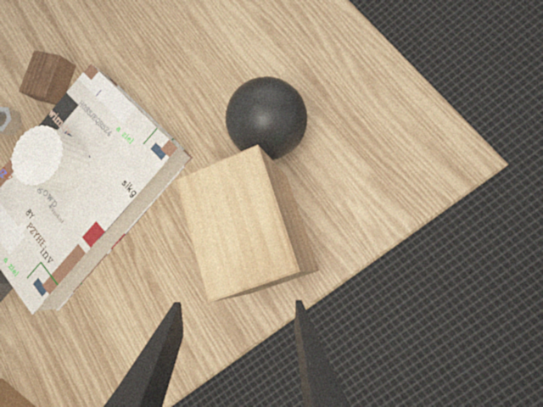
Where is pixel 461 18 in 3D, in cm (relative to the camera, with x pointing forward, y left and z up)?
(104.2, -51.7, 50.5)

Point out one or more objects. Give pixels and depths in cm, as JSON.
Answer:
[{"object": "book", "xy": [95, 210], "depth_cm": 32.7}, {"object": "cap", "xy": [50, 159], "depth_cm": 30.8}, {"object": "nut", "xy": [9, 121], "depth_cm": 38.8}, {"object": "block", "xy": [244, 225], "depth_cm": 23.0}, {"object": "ball", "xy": [266, 116], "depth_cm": 26.5}]

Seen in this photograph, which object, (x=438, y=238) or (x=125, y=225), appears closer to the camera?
(x=125, y=225)

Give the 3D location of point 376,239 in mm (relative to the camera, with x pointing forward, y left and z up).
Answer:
(292, -80, -28)

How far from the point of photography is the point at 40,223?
1.114 feet

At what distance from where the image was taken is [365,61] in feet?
1.04

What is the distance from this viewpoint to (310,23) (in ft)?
1.10

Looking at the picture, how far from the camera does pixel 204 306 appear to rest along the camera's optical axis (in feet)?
1.04

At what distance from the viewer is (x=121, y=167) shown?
0.33 m

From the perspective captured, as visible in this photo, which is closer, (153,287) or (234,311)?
(234,311)

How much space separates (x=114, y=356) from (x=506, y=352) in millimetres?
909

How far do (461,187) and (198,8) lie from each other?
0.29m

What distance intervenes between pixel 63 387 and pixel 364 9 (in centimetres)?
116.1

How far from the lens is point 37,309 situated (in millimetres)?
326

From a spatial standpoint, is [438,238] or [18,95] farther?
[438,238]

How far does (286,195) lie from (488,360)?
88.1 cm

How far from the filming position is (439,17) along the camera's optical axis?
3.470 feet

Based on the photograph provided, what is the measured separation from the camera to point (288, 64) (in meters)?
0.33
